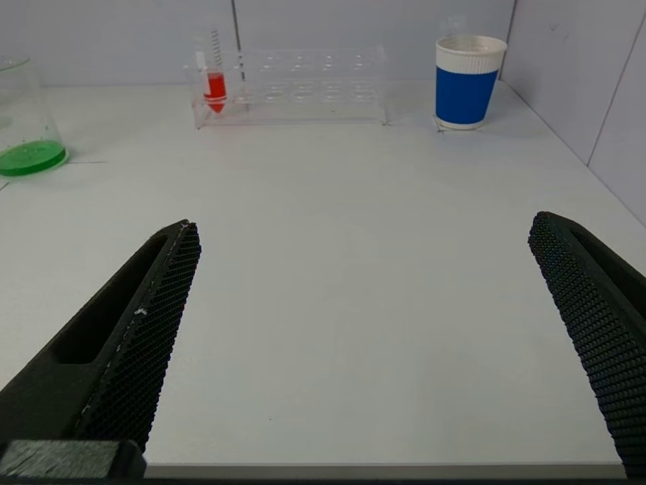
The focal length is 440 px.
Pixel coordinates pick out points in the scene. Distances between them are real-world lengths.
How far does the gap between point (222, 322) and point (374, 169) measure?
0.236 meters

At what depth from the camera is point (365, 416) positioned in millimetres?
222

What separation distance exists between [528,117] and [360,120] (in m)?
0.211

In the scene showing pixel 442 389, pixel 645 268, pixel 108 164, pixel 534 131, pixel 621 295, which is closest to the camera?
pixel 621 295

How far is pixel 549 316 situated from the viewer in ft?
0.897

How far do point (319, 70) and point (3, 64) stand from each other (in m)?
0.397

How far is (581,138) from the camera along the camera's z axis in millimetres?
448

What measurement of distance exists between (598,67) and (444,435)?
1.274 ft

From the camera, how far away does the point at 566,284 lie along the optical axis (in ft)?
0.343

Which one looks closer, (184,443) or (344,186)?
(184,443)

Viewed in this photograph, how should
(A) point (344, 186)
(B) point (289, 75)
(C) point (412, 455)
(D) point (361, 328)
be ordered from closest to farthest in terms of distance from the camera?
(C) point (412, 455)
(D) point (361, 328)
(A) point (344, 186)
(B) point (289, 75)

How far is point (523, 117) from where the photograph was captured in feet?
1.786

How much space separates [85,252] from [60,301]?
0.056 m

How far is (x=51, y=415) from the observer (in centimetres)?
6.7

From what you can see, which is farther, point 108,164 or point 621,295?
point 108,164

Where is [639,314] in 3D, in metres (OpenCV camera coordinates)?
(0.061, 0.014, 0.083)

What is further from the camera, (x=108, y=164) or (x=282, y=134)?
(x=282, y=134)

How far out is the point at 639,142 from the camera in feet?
1.172

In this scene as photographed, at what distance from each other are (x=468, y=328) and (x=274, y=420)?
0.129 m

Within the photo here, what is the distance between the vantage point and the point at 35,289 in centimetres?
30.9

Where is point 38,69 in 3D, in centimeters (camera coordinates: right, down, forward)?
(-44.3, -26.8, 68.7)

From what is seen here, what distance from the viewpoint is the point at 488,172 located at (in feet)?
1.416

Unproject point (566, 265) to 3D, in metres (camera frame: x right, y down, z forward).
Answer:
(0.059, 0.005, 0.104)
